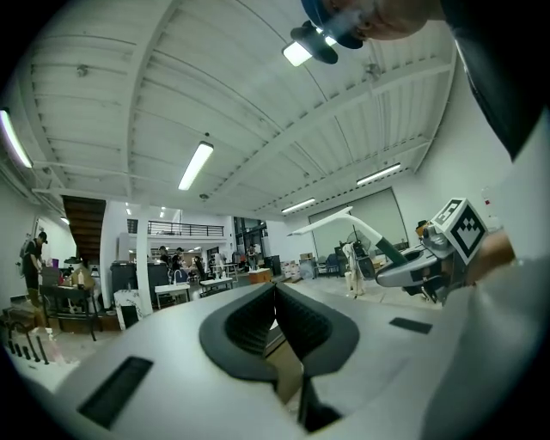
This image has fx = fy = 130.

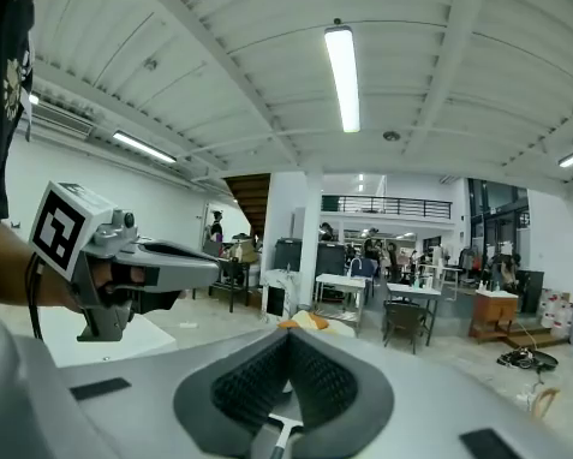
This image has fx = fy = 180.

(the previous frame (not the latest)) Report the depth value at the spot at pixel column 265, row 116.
Approx. 1.41 metres.
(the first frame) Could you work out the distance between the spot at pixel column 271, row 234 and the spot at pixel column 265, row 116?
Approx. 4.81 metres.
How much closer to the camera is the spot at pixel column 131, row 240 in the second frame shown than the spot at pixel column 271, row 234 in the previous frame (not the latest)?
5.62 metres.
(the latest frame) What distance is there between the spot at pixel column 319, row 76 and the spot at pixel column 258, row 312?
Approx. 3.39 metres.
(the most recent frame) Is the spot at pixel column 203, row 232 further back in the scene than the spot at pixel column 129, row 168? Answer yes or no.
Yes.
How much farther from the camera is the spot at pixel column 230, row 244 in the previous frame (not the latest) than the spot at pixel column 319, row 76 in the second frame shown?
3.69 metres.
